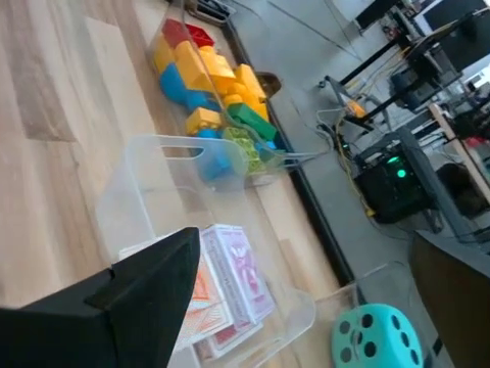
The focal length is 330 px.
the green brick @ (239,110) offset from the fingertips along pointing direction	0.321 m.
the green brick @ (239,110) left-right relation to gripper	Left.
